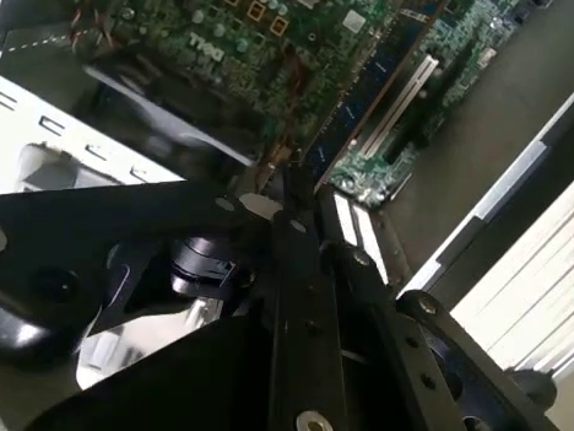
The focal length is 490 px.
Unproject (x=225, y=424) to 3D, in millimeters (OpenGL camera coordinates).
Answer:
(-9, -29, -67)

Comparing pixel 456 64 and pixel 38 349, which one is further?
pixel 456 64

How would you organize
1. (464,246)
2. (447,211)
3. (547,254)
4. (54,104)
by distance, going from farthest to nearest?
1. (547,254)
2. (447,211)
3. (464,246)
4. (54,104)

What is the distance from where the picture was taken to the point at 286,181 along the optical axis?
0.148 metres

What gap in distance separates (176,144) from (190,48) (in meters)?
0.145

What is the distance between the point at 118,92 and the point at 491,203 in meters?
0.187

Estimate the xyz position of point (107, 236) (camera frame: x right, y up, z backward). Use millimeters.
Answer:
(-31, -4, -84)

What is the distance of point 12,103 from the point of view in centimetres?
21.2

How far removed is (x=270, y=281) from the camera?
9.7cm

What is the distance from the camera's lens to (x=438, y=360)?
0.105 m

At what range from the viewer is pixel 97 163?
224 mm

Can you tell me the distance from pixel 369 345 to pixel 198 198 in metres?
0.049

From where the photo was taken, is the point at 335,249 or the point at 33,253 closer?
the point at 33,253

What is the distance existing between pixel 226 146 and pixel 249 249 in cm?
13.3

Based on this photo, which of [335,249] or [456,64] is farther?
[456,64]

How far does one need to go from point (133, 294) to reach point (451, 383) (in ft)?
0.226

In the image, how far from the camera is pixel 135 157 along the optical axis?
22.2cm

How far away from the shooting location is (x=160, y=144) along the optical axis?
235mm

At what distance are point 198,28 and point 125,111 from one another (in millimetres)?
143

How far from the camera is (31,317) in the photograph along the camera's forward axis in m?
0.063

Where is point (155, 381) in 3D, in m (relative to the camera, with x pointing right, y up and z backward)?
(-0.019, -0.023, -0.068)

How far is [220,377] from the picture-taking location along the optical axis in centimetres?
7.4

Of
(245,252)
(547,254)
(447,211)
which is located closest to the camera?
(245,252)
